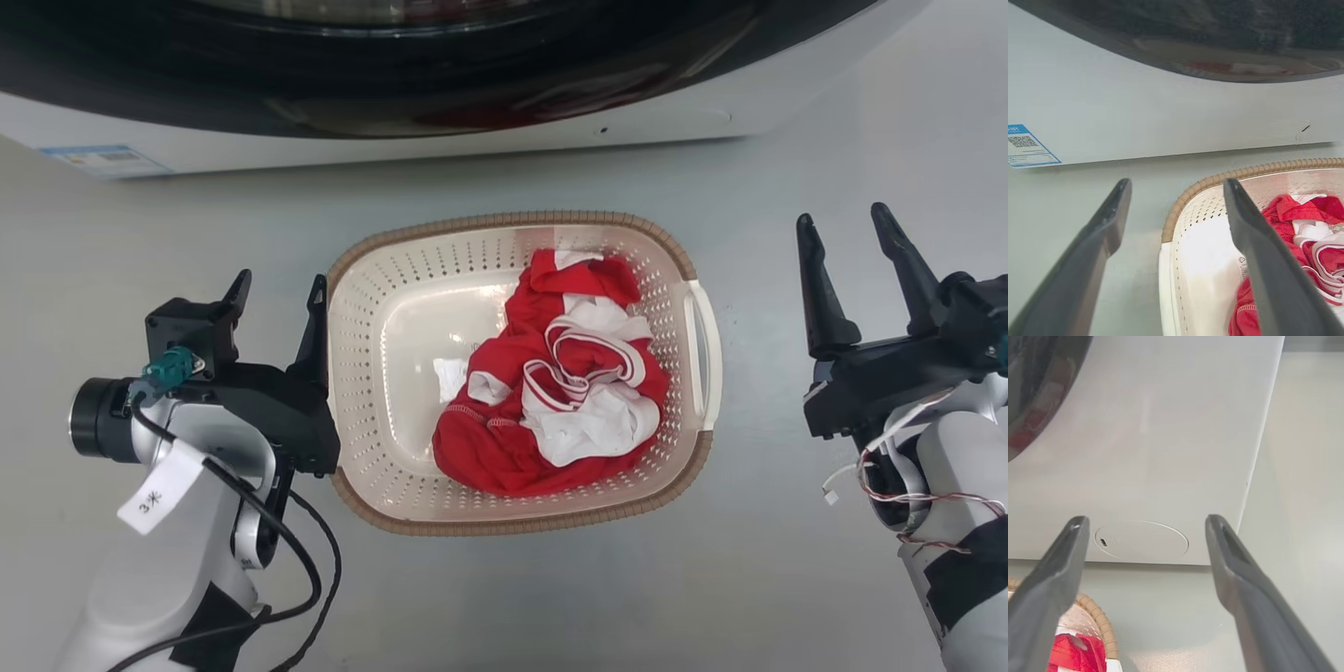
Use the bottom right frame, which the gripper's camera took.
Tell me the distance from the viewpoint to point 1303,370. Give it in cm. 79.1 centimeters.
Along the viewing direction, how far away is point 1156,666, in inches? 14.4 inches.
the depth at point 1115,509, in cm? 31.7 centimeters.
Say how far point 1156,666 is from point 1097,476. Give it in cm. 25.6 centimeters.
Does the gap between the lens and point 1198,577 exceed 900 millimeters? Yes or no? No.
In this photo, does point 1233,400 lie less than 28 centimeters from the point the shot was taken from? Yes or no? Yes.
